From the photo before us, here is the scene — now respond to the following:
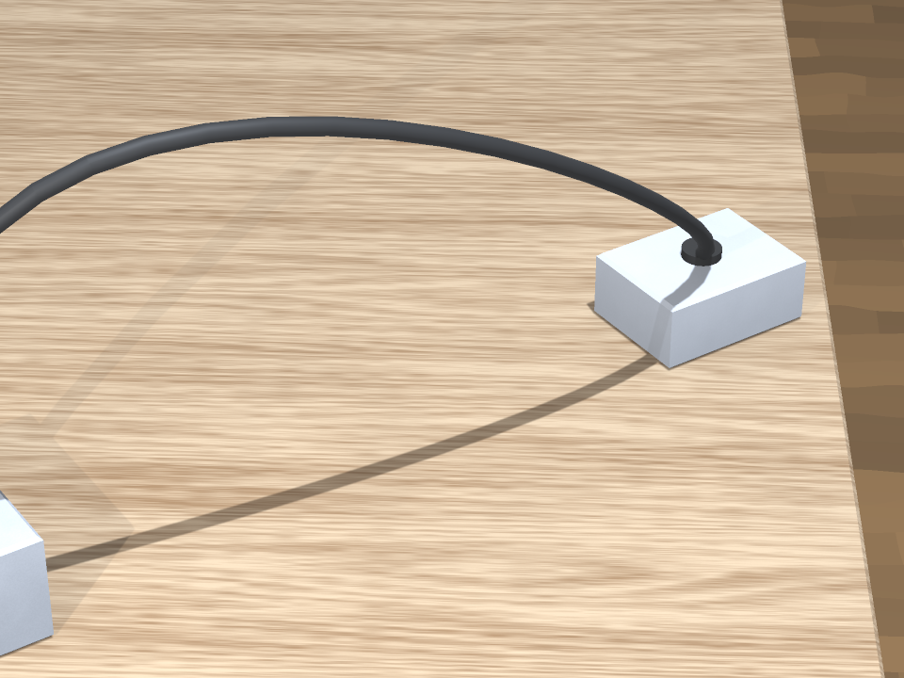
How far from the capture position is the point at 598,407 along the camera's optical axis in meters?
1.29

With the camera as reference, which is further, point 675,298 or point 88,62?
point 88,62

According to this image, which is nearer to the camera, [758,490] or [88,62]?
[758,490]

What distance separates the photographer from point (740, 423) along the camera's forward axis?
1275 millimetres

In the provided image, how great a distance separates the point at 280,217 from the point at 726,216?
0.25 metres

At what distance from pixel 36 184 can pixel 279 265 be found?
39.2 centimetres

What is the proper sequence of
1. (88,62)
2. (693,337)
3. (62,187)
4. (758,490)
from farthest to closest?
(88,62), (693,337), (758,490), (62,187)

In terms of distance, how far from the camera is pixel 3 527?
111.2 centimetres

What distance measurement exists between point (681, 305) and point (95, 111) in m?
0.43

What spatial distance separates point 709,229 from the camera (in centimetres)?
135.6

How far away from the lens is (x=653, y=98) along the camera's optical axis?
1556mm

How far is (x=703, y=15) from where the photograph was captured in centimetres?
164.8

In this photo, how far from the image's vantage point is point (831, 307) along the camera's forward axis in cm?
271.8

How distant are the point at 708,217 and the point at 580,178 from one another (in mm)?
221

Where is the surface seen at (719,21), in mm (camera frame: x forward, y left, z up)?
(1642, -170, 202)

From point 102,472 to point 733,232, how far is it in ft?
1.17

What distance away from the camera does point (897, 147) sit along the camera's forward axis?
3004mm

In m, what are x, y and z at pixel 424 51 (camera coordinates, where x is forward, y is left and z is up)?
(1.607, 0.017, 0.179)

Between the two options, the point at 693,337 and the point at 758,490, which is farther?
the point at 693,337

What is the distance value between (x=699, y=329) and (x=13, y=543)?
386 mm

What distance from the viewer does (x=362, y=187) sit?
146.6 centimetres

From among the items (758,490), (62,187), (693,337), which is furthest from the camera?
(693,337)

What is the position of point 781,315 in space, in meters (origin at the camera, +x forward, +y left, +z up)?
(1.342, -0.171, 0.012)
